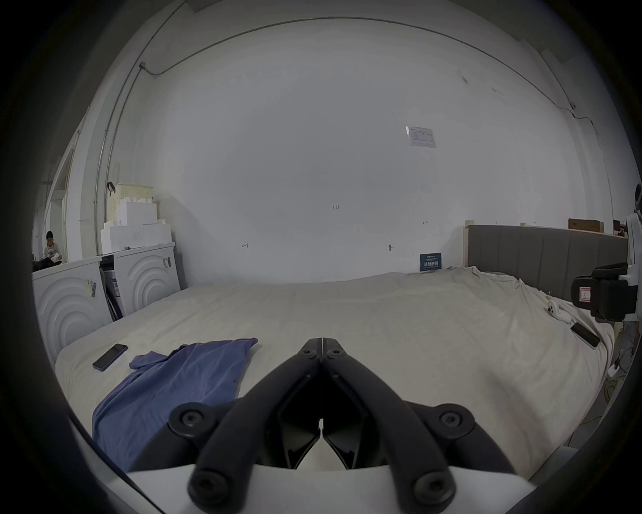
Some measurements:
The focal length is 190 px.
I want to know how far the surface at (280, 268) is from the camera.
49.7 inches
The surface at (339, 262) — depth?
48.6 inches
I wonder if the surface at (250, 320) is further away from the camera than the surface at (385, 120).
no
